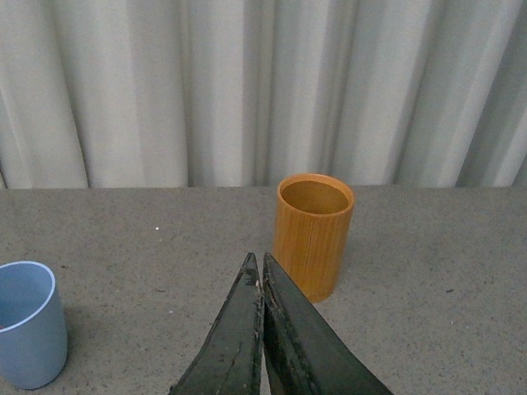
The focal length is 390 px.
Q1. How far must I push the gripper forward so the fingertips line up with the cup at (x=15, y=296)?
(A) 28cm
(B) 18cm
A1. B

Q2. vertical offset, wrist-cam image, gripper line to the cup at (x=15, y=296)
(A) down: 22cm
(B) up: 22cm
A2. A

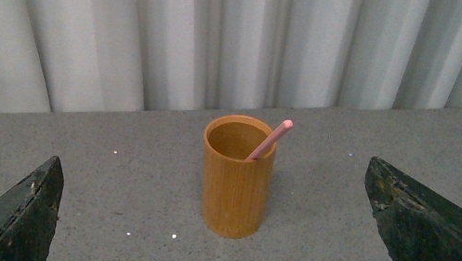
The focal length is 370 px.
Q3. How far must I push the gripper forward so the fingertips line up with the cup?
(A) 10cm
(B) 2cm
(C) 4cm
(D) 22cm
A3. D

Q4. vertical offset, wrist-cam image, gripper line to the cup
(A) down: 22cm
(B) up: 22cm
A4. A

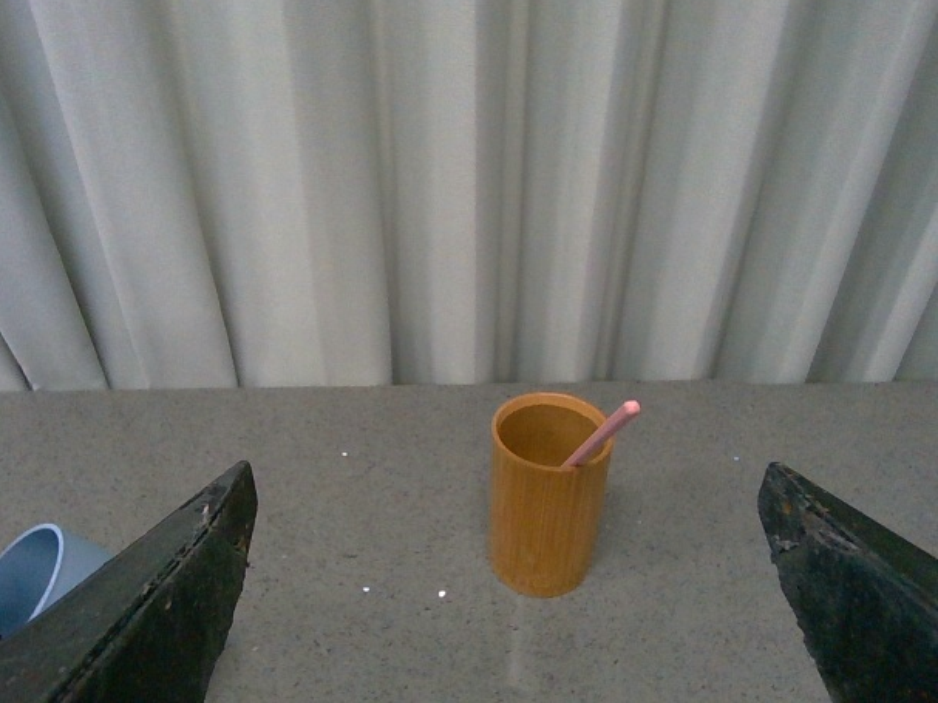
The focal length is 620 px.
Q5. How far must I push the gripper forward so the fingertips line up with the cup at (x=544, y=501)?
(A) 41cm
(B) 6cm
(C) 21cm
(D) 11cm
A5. C

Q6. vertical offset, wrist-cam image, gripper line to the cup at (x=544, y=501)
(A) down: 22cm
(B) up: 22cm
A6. A

